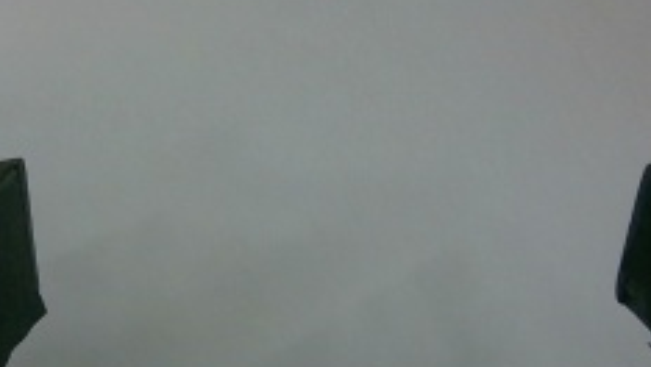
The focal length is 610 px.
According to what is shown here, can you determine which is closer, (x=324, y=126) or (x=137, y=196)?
(x=137, y=196)

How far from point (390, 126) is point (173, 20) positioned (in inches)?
3.52

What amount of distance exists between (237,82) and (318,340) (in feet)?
0.312

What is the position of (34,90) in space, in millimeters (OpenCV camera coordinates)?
(-94, -30, 186)

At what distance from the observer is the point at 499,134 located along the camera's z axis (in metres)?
0.217

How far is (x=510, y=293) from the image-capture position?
178 mm

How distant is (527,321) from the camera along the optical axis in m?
0.173

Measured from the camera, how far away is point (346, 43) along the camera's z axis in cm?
23.2

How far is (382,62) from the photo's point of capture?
0.749ft

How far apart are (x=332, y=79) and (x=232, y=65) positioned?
0.036m

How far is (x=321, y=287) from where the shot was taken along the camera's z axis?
0.544 feet

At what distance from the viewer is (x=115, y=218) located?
0.165 meters

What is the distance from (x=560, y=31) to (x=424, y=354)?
0.547 ft

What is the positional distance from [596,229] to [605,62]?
91mm

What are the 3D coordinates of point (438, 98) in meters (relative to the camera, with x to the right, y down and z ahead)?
(0.040, -0.031, 0.222)

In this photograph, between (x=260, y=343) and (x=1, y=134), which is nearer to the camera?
(x=260, y=343)

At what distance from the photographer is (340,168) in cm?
19.3

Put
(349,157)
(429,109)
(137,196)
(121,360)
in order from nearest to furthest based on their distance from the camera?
(121,360), (137,196), (349,157), (429,109)

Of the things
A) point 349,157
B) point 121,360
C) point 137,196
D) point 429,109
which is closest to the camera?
point 121,360

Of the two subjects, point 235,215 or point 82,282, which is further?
point 235,215

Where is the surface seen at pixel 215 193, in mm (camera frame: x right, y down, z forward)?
(-33, 3, 177)

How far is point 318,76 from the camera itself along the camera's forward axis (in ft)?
0.711

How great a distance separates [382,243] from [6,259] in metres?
0.116
